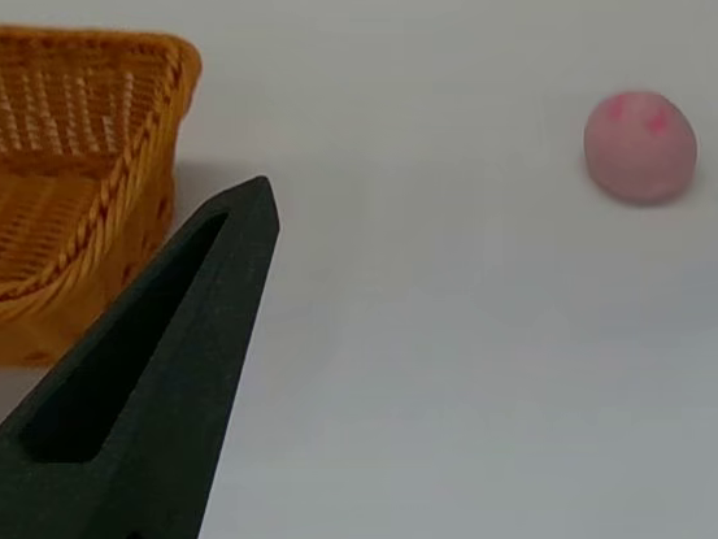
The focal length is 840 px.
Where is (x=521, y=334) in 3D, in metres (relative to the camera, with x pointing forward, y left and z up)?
(0.387, -0.076, -0.030)

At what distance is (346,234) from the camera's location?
0.447 m

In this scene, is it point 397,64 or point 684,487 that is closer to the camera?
point 684,487

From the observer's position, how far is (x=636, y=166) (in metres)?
0.414

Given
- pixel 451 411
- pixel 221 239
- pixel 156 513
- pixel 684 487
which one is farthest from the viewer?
pixel 451 411

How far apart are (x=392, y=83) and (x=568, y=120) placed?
0.114 m

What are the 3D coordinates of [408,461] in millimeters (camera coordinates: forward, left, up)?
(354, -22, -80)

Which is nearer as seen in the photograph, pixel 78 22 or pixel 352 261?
pixel 352 261

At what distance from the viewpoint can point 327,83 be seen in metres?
0.535

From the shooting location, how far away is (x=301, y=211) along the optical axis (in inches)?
18.17

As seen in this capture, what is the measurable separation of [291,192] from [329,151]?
0.037m

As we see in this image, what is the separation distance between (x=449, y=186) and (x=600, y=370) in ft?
0.468

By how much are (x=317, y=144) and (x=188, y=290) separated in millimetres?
400

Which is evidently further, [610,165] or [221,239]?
[610,165]

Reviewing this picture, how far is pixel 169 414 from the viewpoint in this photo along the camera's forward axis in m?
0.093

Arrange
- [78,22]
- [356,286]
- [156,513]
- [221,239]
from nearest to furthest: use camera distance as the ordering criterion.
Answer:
[156,513], [221,239], [356,286], [78,22]

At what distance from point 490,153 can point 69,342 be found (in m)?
0.234

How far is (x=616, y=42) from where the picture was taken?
0.528m

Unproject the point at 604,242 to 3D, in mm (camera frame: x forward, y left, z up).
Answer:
(416, -126, 14)

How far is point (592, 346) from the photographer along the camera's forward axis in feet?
1.234

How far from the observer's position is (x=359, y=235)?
0.444 meters

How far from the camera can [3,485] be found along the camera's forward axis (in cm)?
8.1

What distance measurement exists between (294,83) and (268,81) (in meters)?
0.017
